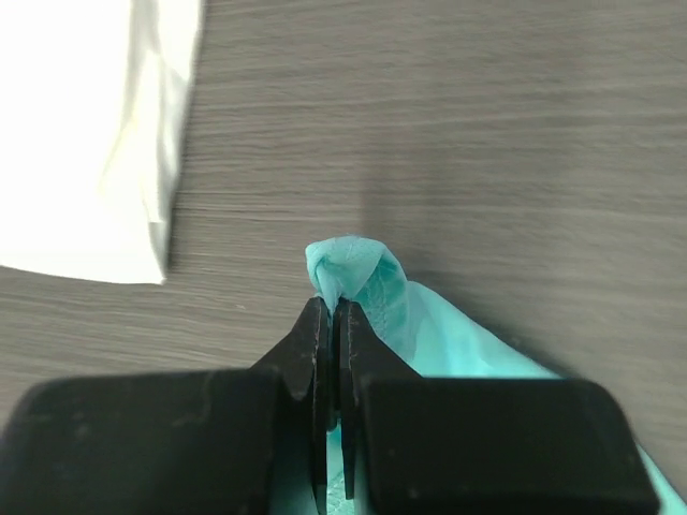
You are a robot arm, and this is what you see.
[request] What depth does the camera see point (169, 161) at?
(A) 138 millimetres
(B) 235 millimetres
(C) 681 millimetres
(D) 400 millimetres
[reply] B
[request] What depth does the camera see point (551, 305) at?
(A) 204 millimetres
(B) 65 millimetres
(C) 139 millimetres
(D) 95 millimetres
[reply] A
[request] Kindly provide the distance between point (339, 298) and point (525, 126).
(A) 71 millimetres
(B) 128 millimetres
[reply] B
